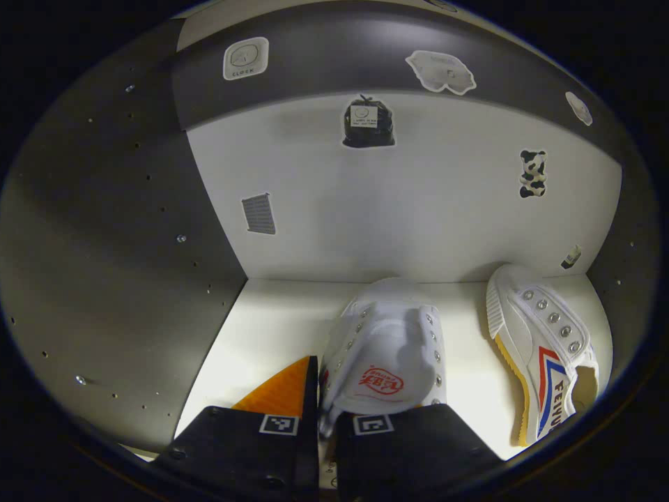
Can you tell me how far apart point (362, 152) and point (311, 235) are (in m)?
0.091

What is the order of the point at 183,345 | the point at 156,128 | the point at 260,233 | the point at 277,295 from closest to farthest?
1. the point at 156,128
2. the point at 183,345
3. the point at 260,233
4. the point at 277,295

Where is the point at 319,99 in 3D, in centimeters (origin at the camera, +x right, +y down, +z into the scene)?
(-0.8, -11.1, 11.2)

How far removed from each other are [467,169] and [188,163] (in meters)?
0.222

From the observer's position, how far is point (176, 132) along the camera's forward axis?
4.84 inches

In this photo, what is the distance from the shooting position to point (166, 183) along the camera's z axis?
127 millimetres

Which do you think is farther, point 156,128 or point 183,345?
point 183,345

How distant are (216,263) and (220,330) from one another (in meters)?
0.080

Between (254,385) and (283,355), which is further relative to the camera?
(283,355)

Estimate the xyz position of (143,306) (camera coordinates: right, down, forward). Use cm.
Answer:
(-13.1, 4.4, 10.8)

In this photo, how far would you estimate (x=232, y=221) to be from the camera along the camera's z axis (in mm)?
192

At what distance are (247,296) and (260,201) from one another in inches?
5.00

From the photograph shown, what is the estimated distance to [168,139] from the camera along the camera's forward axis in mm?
118

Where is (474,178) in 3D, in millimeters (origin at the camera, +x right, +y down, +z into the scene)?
(105, -61, 135)

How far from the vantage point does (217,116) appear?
12.1cm

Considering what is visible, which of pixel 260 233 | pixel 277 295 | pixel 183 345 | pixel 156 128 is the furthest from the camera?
pixel 277 295

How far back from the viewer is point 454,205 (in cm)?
15.3

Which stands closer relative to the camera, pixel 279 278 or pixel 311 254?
pixel 311 254

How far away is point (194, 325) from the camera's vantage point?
0.518 feet

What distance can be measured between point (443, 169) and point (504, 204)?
0.225 ft

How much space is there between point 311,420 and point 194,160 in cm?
22.3

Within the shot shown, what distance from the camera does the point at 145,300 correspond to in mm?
110

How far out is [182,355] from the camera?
136 mm
